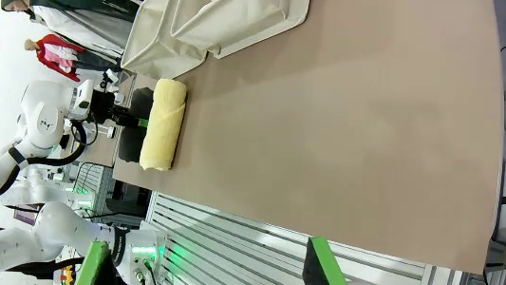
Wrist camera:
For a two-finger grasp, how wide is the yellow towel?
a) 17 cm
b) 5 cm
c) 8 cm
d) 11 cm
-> c
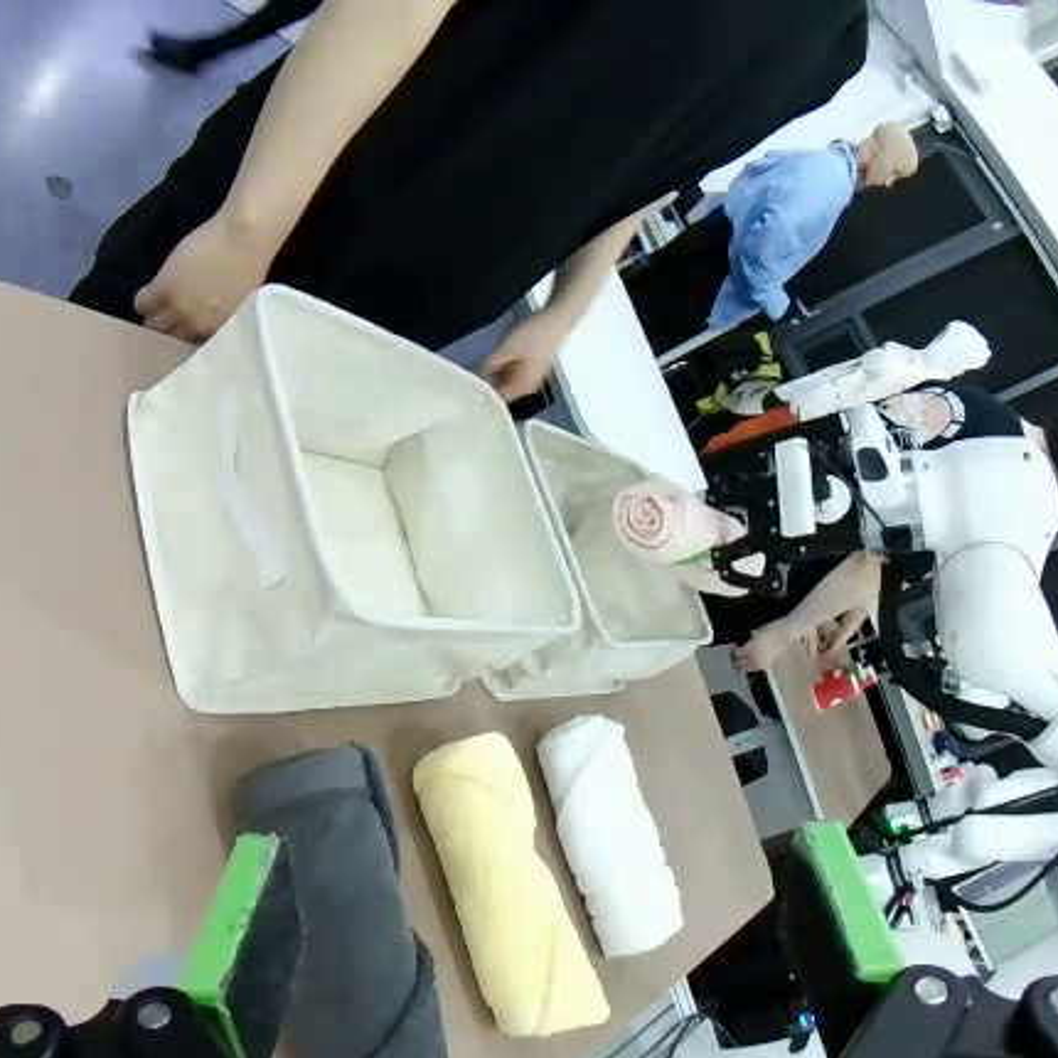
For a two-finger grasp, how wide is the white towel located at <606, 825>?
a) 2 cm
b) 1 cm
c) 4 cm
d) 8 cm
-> d
